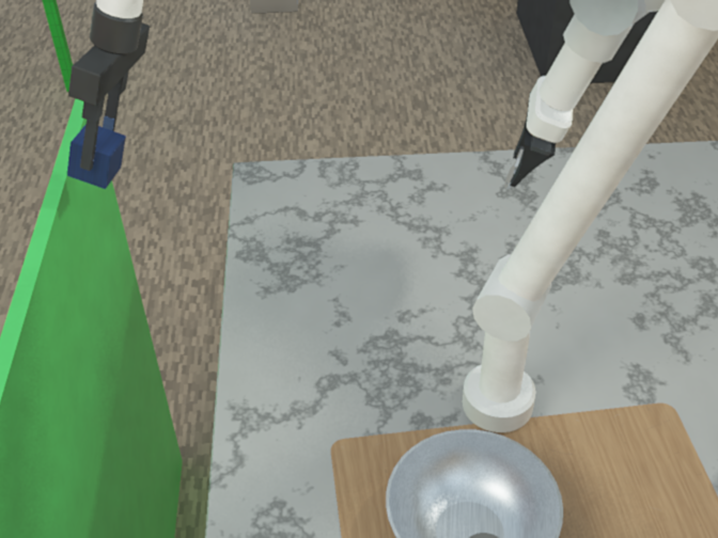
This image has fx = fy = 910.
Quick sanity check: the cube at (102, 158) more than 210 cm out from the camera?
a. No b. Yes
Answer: a
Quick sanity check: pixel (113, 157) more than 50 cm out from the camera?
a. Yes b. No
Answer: a
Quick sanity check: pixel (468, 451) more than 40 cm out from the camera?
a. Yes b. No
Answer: a
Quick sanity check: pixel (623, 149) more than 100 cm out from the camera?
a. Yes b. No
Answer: b
